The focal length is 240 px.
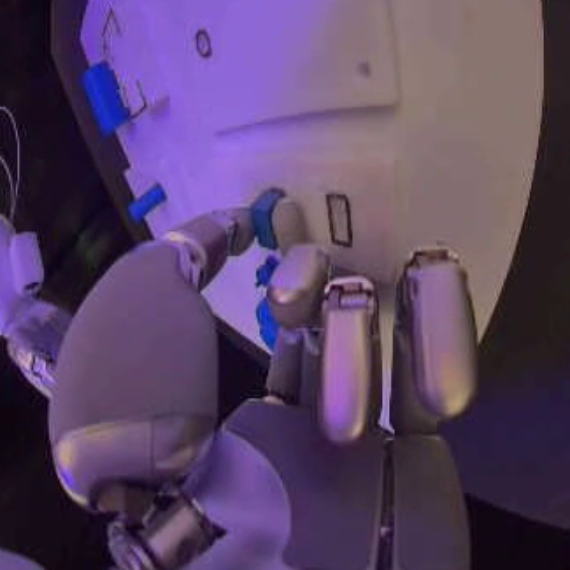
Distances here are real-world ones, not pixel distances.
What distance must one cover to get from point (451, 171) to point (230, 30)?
0.106 m

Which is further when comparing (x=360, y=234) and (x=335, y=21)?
(x=360, y=234)

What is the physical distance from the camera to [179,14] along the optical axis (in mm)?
88

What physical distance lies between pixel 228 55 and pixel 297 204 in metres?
0.071

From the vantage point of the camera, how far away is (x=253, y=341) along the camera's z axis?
0.311 m

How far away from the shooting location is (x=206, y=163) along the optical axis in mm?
152

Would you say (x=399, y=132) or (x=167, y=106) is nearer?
(x=399, y=132)

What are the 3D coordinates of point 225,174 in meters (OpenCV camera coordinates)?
(-0.038, -0.058, 0.146)

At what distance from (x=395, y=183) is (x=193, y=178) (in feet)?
0.476

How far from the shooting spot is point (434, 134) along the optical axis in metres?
0.072

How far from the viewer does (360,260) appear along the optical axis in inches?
4.73

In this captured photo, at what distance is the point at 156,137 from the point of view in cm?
16.9

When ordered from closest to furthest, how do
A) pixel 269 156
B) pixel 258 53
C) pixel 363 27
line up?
pixel 363 27 < pixel 258 53 < pixel 269 156

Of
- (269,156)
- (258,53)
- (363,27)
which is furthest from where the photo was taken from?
(269,156)

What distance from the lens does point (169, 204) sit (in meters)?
0.219

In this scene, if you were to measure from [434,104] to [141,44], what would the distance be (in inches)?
6.78

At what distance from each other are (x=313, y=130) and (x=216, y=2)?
0.226 feet

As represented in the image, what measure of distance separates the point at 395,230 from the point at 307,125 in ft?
0.178

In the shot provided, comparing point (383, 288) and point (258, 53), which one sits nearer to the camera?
point (258, 53)

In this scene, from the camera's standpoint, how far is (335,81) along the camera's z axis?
7.7cm

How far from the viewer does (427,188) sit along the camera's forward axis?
0.278ft

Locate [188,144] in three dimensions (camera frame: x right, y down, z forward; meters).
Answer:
(-0.068, -0.081, 0.151)

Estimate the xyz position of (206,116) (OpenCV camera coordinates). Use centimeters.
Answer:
(-4.6, -8.1, 12.3)
